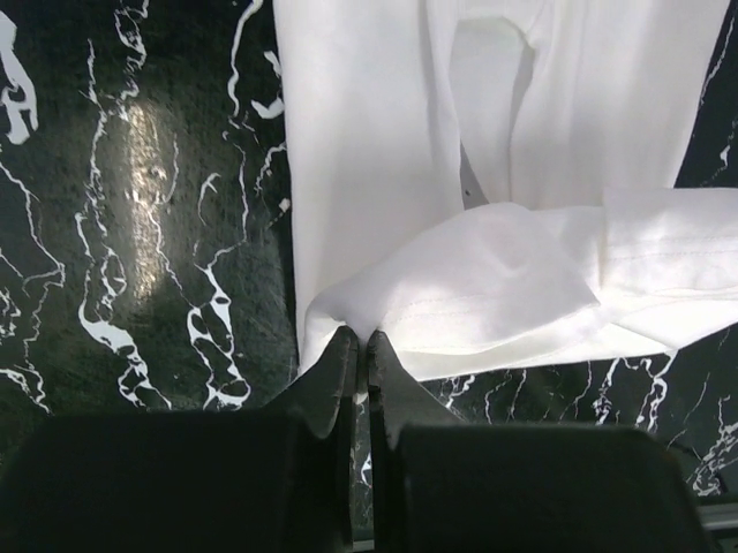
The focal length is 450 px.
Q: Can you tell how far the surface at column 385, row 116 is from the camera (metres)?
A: ~0.227 metres.
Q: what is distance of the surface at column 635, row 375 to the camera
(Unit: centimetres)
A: ~35.2 centimetres.
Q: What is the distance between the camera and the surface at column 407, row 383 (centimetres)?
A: ~9.9 centimetres.
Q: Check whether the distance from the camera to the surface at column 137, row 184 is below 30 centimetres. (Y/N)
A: Y.
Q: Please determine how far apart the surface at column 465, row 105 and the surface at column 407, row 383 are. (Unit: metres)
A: ~0.182 metres.
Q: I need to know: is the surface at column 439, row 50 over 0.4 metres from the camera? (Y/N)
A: N.
